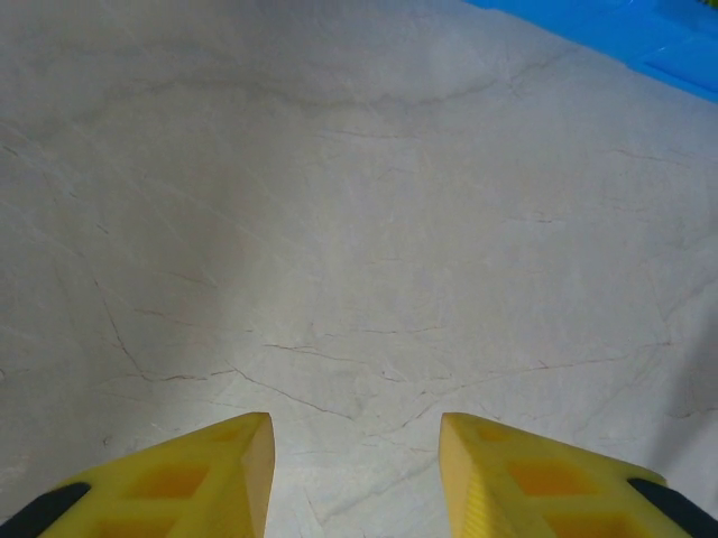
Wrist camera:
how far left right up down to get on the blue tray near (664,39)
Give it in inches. 5 inches to the right, 3 inches up
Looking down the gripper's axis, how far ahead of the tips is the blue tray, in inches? 6 inches
